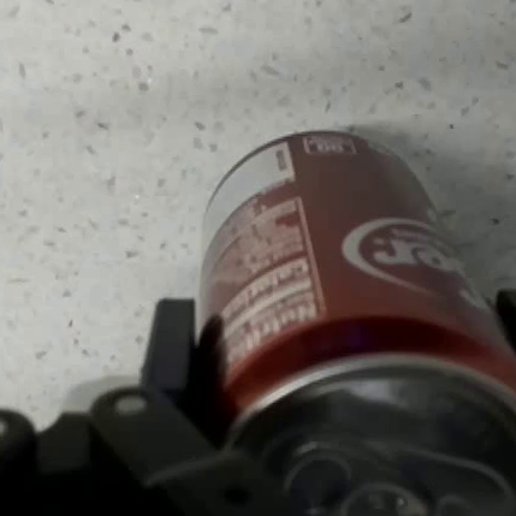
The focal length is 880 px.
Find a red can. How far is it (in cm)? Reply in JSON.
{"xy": [377, 386], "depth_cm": 13.0}
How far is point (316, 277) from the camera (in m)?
0.143
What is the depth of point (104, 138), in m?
0.236
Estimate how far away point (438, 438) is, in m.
0.133
